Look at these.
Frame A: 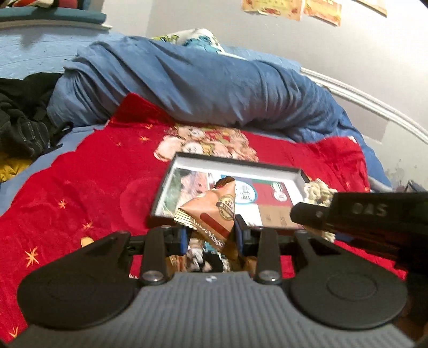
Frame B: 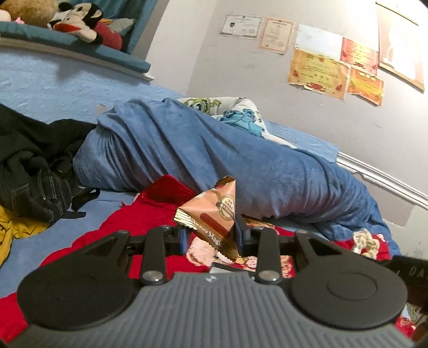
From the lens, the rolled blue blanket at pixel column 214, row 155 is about 62.3 cm away.
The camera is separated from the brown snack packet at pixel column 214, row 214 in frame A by 13.1 cm.
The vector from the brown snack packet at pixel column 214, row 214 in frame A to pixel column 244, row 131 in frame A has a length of 65.9 cm.
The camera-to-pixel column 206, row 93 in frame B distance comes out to 131.7 cm.
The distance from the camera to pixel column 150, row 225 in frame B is 50.7 cm.
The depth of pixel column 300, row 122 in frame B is 110.0 cm.
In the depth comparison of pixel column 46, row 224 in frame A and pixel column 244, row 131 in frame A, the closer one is pixel column 46, row 224 in frame A.
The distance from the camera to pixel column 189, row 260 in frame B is 43.3 cm.
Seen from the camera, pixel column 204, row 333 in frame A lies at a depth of 3.7 cm.
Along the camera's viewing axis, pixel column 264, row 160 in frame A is 58.1 cm out.
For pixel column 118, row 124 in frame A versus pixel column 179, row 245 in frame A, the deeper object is pixel column 118, row 124 in frame A.
